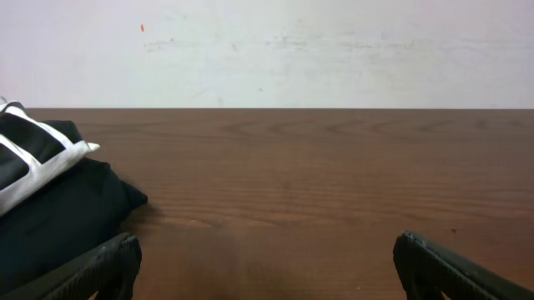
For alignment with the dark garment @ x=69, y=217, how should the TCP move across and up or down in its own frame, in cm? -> 16.0 cm left; 7.1 cm down
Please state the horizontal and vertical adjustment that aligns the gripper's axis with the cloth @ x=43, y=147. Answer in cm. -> 18.2 cm left; 2.1 cm down
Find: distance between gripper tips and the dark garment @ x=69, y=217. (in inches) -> 7.9 in
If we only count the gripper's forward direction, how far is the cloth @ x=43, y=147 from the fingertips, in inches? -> 4.9 in
